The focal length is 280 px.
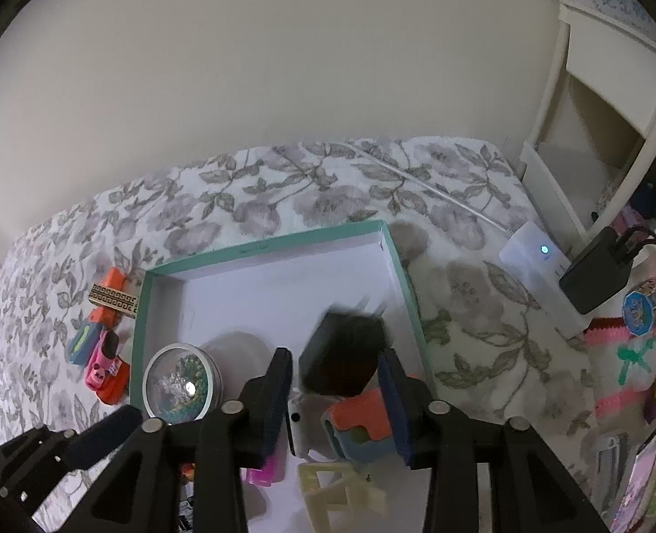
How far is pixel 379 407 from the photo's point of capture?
145 mm

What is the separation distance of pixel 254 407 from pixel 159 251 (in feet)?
0.874

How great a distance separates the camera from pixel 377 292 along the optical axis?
0.223m

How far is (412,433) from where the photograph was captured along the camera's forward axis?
0.068 metres

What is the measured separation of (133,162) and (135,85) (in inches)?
5.59

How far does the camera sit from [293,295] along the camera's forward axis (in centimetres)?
22.8

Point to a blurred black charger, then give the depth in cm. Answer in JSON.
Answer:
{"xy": [343, 353], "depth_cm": 13.7}

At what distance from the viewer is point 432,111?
12.81 inches

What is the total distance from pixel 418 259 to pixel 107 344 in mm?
306

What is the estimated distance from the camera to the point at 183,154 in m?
0.369

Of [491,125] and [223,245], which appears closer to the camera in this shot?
[223,245]

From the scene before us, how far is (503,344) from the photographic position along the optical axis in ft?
0.616

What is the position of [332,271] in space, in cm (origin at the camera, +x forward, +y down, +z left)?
(23.6, 0.4, -0.4)

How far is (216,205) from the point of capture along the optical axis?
30.3 centimetres

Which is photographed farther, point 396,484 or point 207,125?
point 207,125

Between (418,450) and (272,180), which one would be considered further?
(272,180)

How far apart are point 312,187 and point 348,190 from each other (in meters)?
0.040

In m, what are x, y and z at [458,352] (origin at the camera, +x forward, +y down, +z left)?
(0.191, 0.066, -0.102)
